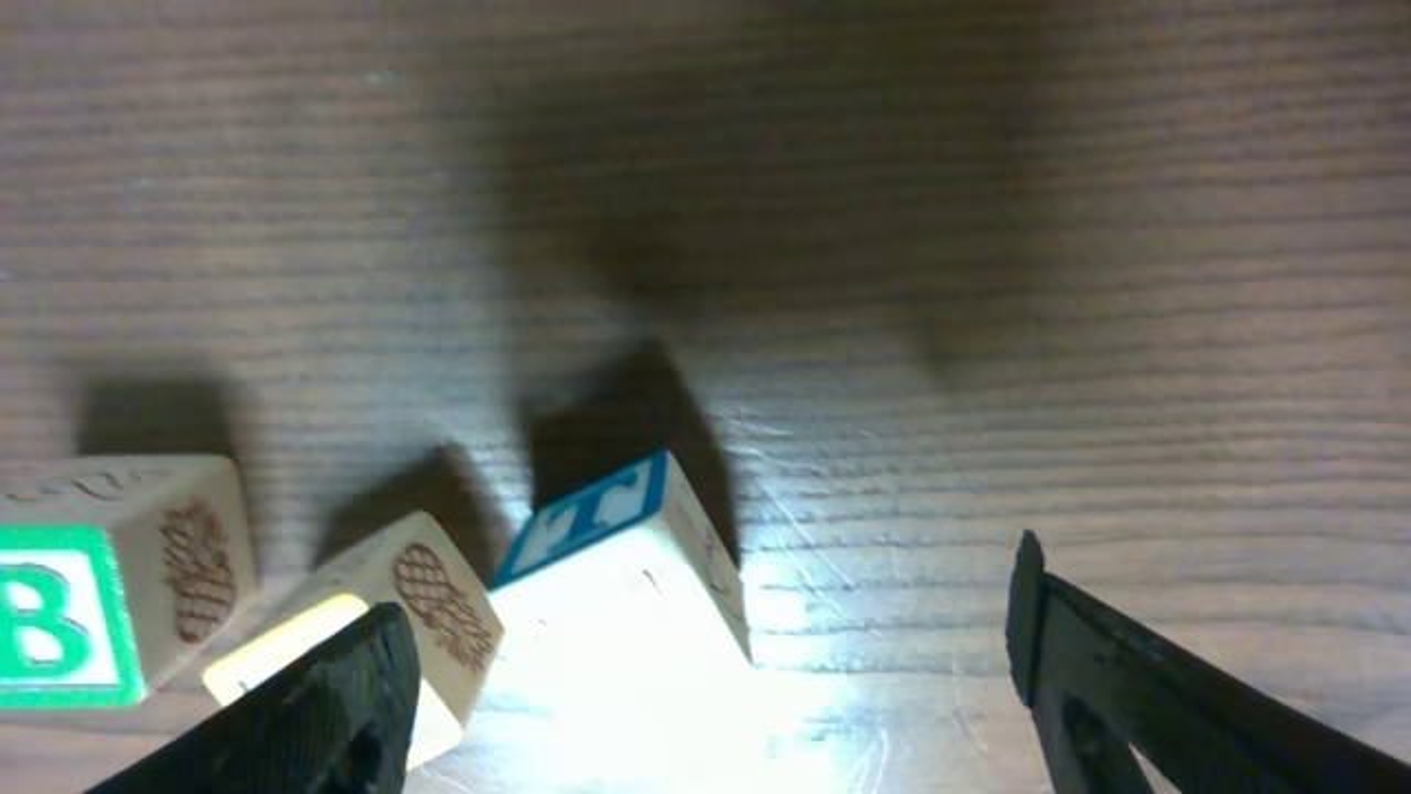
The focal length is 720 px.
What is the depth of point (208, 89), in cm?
11.5
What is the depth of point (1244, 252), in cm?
12.1
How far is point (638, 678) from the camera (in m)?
0.107
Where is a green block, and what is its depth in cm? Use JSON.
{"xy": [71, 669], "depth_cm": 10.6}
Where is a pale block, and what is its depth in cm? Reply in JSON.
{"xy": [124, 528], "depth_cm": 10.4}
